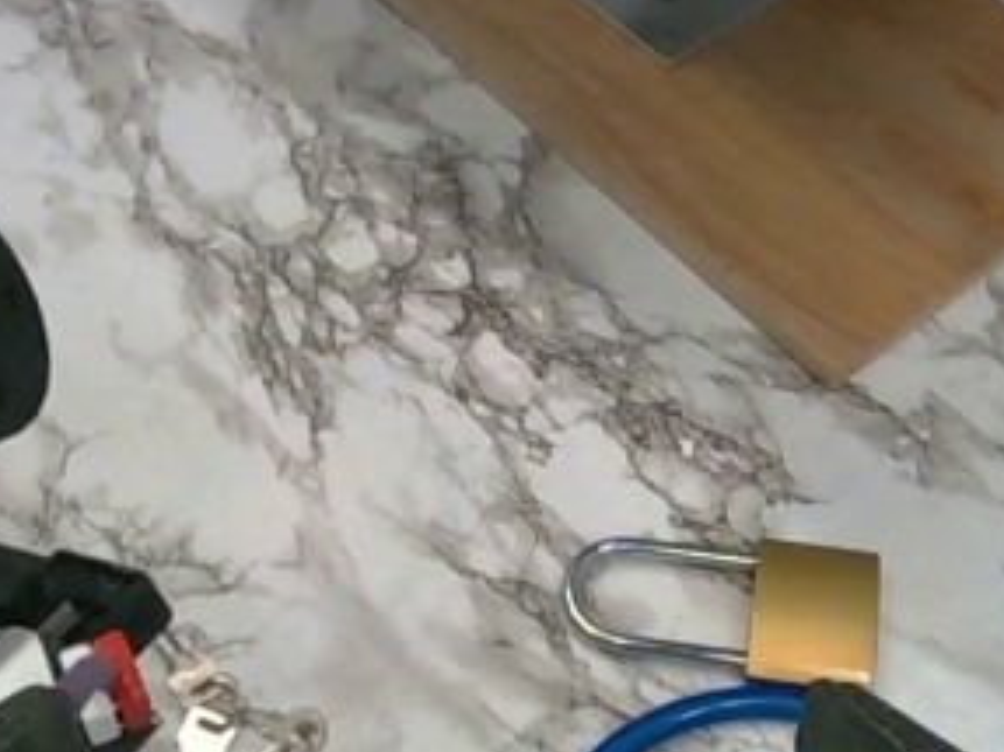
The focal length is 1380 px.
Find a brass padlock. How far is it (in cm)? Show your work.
Position in the image: (816, 596)
Edges: (564, 587), (881, 622)
Size in the image = sqrt((881 - 564)**2 + (622 - 587)**2) = 319 px
Actual size ~ 11.6 cm
Depth = focal length * actual size / size in the image = 1380 * 11.6 / 319 = 50.2 cm
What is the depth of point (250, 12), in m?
0.678
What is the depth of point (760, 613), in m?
0.496
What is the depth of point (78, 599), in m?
0.377
